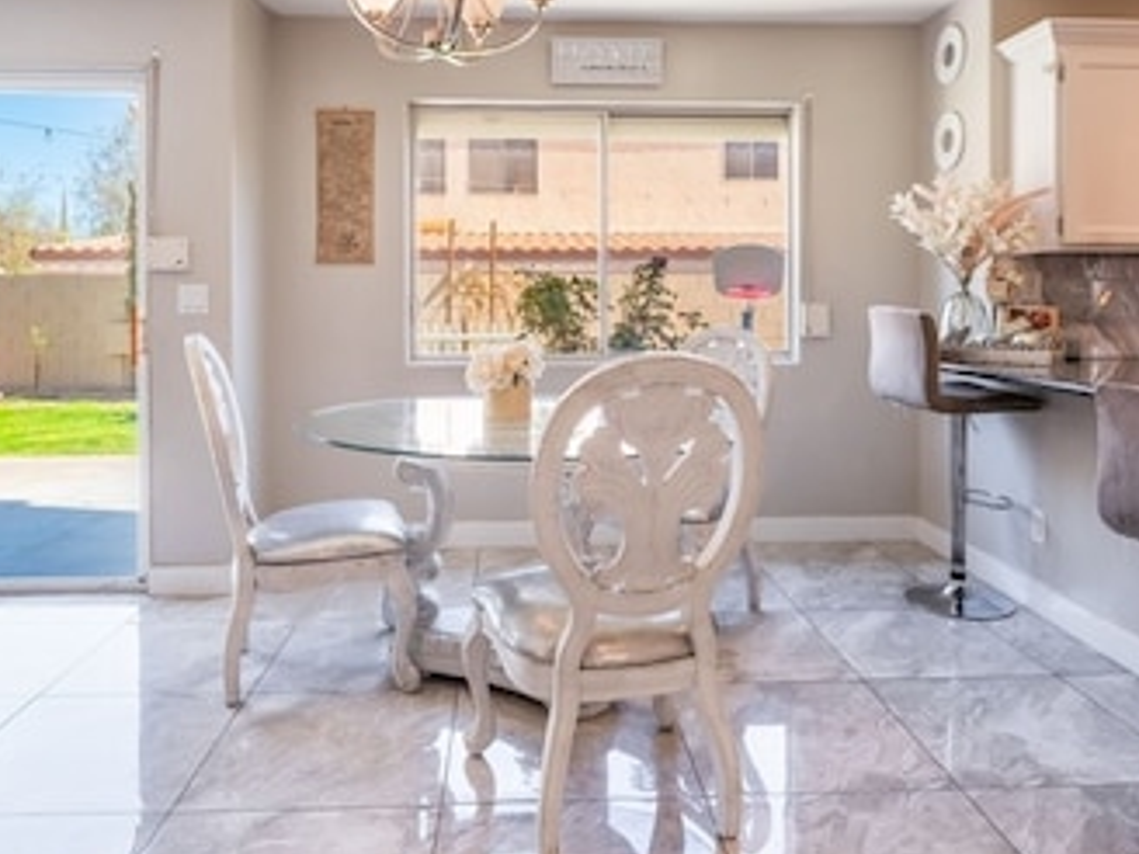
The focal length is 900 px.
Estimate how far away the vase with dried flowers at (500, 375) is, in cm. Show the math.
Edges: (511, 337), (510, 426)
Actual span ~ 28.4 cm
Apparent span = sqrt((511 - 510)**2 + (426 - 337)**2) = 89 px
Depth = focal length * actual span / apparent span = 900 * 28.4 / 89 = 287.2 cm
